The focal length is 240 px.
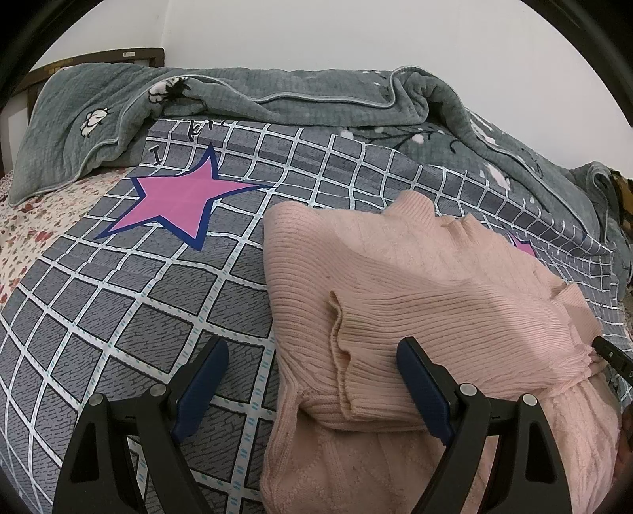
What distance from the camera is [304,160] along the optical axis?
10.92 inches

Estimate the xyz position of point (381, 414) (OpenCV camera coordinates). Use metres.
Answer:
(0.027, 0.055, 0.081)

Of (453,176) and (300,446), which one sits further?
(453,176)

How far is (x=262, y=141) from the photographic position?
0.863ft

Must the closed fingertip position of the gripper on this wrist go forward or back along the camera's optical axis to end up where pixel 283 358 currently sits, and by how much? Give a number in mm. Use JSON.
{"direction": "back", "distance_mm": 30}

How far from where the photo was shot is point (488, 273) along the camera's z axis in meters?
0.191

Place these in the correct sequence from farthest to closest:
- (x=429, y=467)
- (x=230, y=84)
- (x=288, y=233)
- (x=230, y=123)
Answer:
(x=230, y=84) → (x=230, y=123) → (x=288, y=233) → (x=429, y=467)

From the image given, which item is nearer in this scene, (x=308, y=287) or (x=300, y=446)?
(x=300, y=446)

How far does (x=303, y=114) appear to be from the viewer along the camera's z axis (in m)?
0.290

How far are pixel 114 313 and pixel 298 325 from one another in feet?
0.364

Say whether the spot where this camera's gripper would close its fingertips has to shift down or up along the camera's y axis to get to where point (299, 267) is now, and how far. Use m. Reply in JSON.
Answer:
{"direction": "up", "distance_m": 0.039}

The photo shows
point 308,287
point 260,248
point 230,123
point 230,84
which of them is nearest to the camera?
point 308,287

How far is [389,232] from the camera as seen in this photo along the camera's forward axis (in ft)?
0.674

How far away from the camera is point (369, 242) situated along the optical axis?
0.608ft

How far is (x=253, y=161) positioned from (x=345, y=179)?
119 millimetres

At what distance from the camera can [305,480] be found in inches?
2.57

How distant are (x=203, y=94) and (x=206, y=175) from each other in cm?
14.2

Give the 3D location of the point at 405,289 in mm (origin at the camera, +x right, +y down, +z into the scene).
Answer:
(56, 9, 139)

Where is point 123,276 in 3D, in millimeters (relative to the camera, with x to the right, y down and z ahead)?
(-130, 1, 130)

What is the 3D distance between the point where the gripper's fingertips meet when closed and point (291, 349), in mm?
31

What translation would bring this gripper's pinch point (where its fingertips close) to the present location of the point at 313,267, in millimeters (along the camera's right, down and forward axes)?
(0, -39, 1)

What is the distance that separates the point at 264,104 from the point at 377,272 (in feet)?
0.970

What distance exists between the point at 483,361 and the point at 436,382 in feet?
0.204

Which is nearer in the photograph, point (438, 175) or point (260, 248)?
point (260, 248)

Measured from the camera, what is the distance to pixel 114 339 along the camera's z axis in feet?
0.316

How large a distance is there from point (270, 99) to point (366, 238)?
261 millimetres

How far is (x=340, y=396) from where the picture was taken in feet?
0.282
